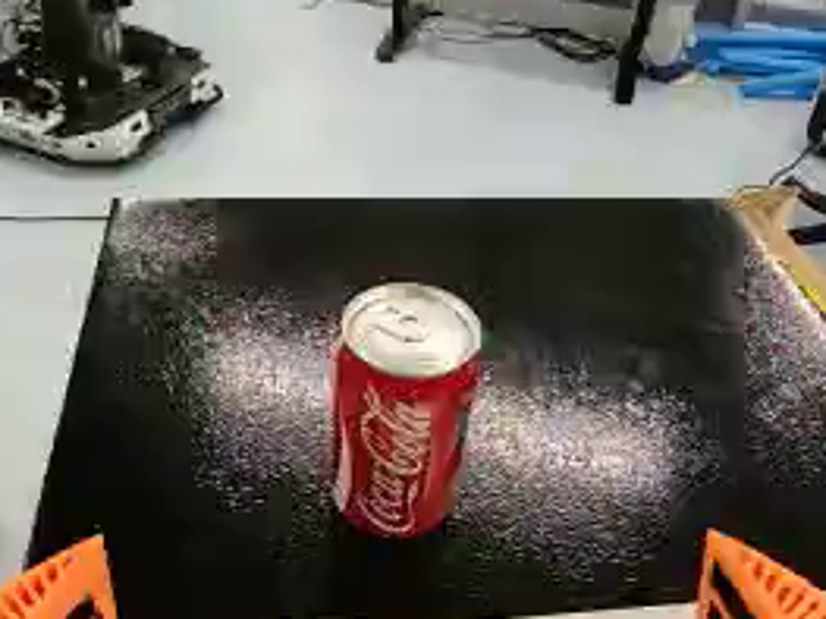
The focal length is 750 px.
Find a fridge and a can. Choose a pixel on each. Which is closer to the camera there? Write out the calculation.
Fridge: pixel (211, 520), depth ≈ 34.3 cm
Can: pixel (375, 450), depth ≈ 30.0 cm
Comparison: 30.0 < 34.3
Closer to the camera: can
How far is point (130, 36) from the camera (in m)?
2.22
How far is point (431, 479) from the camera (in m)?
0.31
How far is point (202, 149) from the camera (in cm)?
216.7
